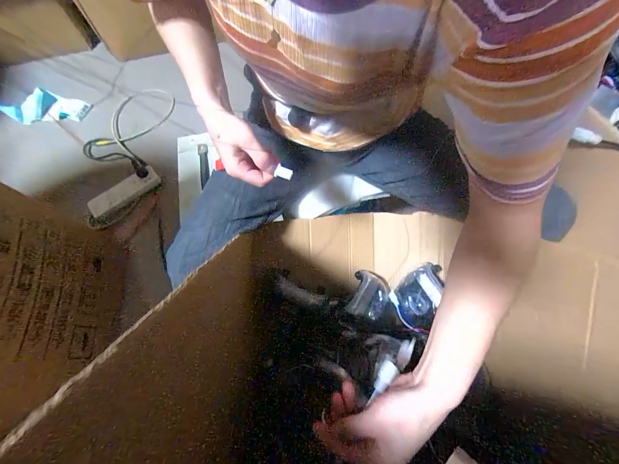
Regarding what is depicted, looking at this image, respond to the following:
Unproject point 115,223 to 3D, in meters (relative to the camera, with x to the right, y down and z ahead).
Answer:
(-0.594, -0.025, 0.813)

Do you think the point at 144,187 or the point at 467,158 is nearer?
the point at 467,158

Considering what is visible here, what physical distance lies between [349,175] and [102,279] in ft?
2.377

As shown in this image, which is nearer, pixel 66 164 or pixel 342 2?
pixel 342 2

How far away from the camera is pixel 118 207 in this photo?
833mm

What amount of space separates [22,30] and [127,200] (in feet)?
2.586

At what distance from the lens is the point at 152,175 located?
88.3 centimetres

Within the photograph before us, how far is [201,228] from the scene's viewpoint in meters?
0.431

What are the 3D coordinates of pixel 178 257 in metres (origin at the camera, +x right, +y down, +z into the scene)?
(-0.207, 0.040, 0.417)

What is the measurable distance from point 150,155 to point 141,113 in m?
0.199

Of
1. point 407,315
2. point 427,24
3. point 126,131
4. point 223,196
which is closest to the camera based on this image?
point 427,24

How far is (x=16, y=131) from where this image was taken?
962mm

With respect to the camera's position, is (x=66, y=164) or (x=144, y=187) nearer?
(x=144, y=187)

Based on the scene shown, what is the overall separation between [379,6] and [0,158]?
128.6 cm

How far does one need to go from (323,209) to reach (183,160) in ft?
1.531

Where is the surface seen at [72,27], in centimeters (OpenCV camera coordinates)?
(-96.1, -83.1, 107.5)

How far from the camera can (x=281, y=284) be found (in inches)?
20.88

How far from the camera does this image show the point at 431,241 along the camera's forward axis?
566mm

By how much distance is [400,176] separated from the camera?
473 millimetres

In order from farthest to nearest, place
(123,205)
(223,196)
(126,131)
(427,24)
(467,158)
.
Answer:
(126,131) > (123,205) > (223,196) > (467,158) > (427,24)

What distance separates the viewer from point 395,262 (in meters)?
0.602

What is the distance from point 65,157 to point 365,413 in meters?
1.347

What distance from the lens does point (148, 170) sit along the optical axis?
891 millimetres
